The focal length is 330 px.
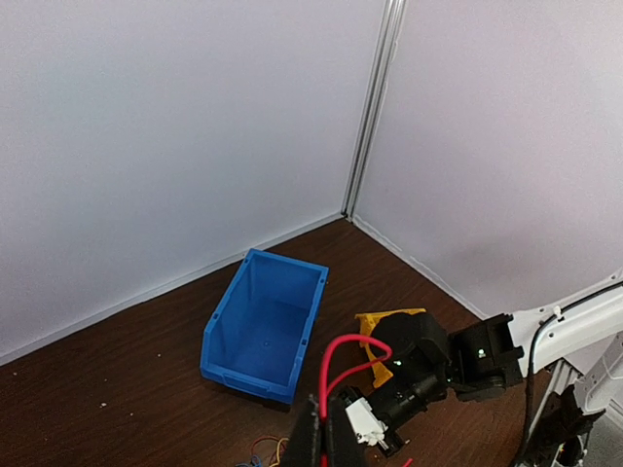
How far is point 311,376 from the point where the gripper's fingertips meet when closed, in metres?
0.482

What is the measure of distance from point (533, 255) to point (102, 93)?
85.5 centimetres

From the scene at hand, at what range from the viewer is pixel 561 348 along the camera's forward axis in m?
0.268

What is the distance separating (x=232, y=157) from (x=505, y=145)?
1.838 feet

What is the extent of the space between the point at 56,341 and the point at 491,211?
948mm

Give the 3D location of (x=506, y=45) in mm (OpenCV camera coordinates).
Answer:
(374, -397, 501)

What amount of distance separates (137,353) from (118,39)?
51.7 centimetres

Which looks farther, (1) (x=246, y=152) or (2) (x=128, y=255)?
(1) (x=246, y=152)

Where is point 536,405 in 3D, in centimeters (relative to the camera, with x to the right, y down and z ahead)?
(44.9, 33.5, 52.0)

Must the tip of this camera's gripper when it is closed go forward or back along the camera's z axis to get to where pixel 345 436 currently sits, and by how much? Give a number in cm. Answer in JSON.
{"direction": "back", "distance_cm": 2.3}

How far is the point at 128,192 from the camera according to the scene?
1.617ft

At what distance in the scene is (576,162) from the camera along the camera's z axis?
48.4 centimetres

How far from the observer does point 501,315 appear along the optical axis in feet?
1.087

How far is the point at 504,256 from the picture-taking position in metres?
0.668

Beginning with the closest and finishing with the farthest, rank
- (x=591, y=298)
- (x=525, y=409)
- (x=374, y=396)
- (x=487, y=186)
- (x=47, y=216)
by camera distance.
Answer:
(x=591, y=298)
(x=374, y=396)
(x=47, y=216)
(x=525, y=409)
(x=487, y=186)

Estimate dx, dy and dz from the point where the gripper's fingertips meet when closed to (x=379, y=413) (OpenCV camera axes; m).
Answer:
(0.066, 0.141, 0.243)

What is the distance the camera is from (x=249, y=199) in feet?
2.323

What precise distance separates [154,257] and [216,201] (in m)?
0.172

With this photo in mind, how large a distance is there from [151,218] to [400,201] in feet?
1.988

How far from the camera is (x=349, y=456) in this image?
6.2cm

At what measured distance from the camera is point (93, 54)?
0.330 meters

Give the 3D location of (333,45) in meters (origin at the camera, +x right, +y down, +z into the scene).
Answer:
(0.029, -0.422, 0.612)

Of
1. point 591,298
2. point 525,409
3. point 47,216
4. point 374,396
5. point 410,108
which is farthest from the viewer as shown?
point 410,108

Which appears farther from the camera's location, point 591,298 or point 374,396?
point 374,396

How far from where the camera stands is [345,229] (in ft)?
2.955

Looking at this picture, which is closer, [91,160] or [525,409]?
[91,160]

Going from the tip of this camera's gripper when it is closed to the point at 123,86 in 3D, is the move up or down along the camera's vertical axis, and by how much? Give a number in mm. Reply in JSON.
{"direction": "up", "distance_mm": 287}
